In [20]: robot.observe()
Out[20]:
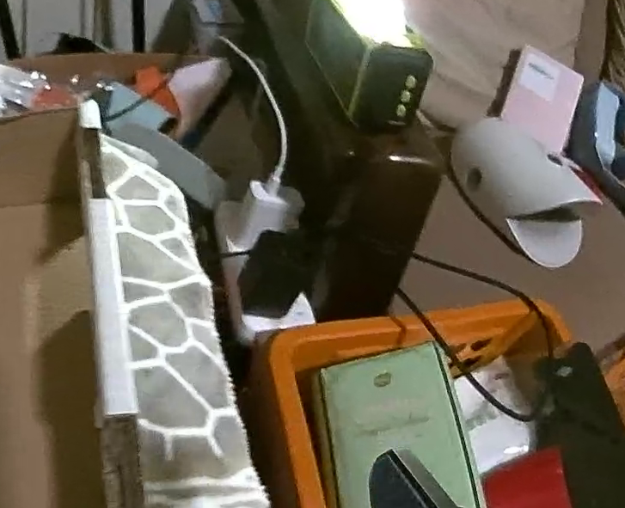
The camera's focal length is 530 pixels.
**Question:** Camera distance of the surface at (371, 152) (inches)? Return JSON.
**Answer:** {"answer_in": 15.8}

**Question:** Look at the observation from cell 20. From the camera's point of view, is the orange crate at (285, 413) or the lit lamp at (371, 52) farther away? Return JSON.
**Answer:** {"answer": "lit lamp"}

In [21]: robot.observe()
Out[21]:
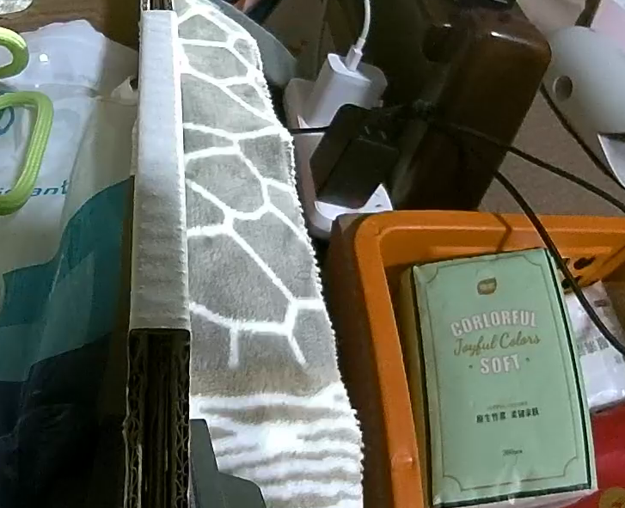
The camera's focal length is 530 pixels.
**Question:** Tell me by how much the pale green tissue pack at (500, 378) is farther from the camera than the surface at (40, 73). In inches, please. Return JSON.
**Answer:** {"answer_in": 2.5}

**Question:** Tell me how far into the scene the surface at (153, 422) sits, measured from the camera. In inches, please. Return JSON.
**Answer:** {"answer_in": 3.0}

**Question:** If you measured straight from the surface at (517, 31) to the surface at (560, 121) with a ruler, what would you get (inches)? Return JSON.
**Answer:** {"answer_in": 11.4}

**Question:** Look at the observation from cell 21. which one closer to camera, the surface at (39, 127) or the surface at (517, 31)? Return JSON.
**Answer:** {"answer": "surface at (39, 127)"}

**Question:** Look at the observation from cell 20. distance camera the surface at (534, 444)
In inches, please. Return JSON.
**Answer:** {"answer_in": 13.4}

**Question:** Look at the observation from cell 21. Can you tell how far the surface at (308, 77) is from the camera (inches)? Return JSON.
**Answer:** {"answer_in": 19.8}

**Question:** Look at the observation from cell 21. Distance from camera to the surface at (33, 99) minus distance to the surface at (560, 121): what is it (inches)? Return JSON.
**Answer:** {"answer_in": -16.5}

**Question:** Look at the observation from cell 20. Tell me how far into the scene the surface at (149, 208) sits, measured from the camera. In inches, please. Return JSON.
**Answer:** {"answer_in": 11.1}

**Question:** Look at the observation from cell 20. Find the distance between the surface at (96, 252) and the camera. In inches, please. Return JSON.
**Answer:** {"answer_in": 6.5}

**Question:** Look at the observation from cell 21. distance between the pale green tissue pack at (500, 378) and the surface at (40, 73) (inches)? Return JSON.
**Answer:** {"answer_in": 8.9}

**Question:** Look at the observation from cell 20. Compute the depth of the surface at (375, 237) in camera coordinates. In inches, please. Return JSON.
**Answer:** {"answer_in": 17.4}

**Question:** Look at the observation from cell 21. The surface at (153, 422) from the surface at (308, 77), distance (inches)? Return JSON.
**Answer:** {"answer_in": 18.5}

